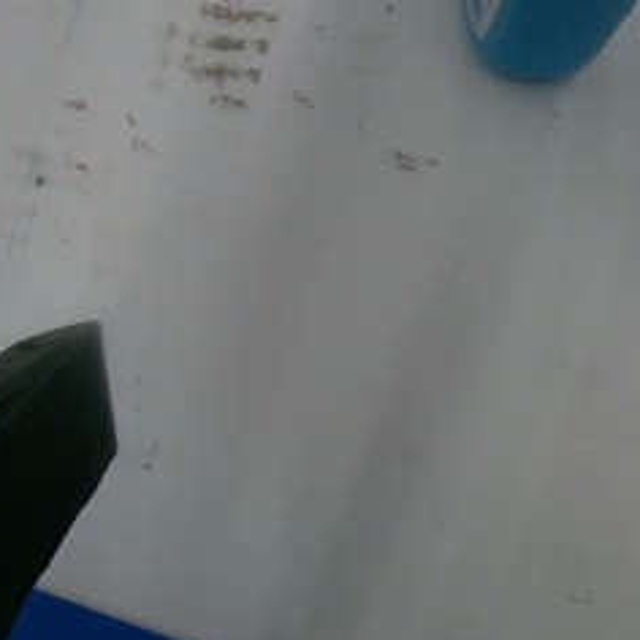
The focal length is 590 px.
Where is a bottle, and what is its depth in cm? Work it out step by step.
Position in the image: (538, 36)
Endpoints: (473, 40), (608, 40)
Apparent size = 608 - 473 = 135 px
Real size ≈ 4.1 cm
Depth = focal length · real size / apparent size = 590 · 4.1 / 135 = 17.9 cm
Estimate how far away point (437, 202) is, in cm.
20.7
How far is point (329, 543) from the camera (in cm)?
20.6
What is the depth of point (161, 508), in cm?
21.2
